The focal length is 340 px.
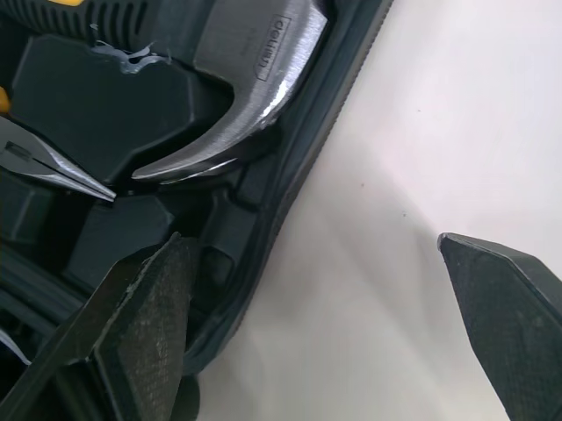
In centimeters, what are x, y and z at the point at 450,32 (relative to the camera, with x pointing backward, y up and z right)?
(-11.5, 6.2, 5.8)

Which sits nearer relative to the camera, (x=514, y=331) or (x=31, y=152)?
(x=514, y=331)

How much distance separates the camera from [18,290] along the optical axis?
125mm

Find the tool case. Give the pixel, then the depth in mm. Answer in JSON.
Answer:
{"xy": [308, 149], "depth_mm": 108}

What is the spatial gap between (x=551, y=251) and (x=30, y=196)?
183 mm

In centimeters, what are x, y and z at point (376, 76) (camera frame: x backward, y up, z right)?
(-11.9, 4.8, 3.3)

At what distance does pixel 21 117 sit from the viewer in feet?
0.43

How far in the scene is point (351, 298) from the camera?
117mm

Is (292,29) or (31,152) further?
(31,152)

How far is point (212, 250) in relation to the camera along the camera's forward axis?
117 millimetres

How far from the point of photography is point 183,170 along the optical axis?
11.3cm

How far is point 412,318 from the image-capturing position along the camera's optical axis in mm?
112

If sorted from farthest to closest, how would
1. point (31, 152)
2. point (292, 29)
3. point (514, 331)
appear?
point (31, 152) → point (292, 29) → point (514, 331)

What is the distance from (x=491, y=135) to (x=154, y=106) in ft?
0.37

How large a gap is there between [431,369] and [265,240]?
0.07 metres

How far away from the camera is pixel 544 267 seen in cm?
6.8

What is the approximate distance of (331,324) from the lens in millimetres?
118

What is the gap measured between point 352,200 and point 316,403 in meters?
0.07
